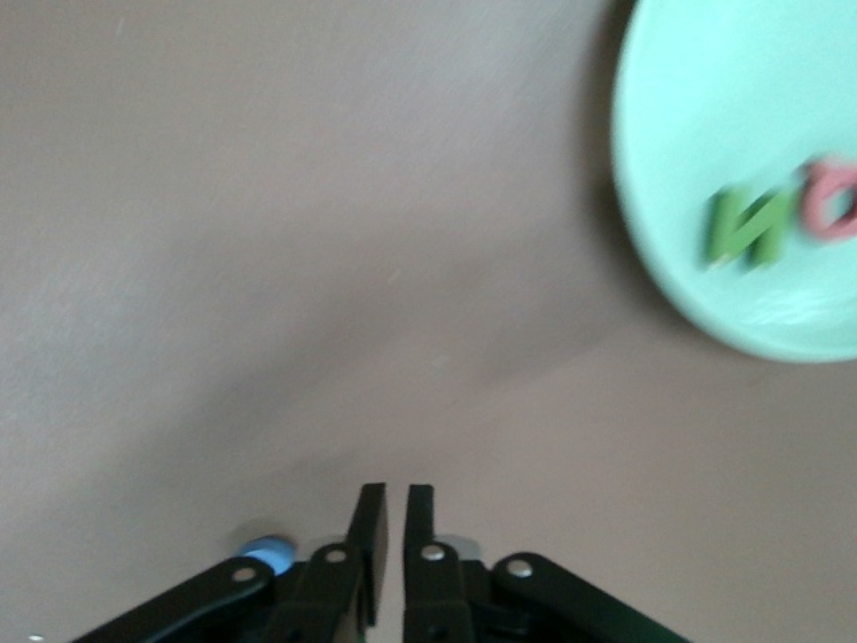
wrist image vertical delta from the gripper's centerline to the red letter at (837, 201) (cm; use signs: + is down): -10
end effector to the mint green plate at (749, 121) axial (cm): 6
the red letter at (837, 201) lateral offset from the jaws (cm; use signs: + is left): -18
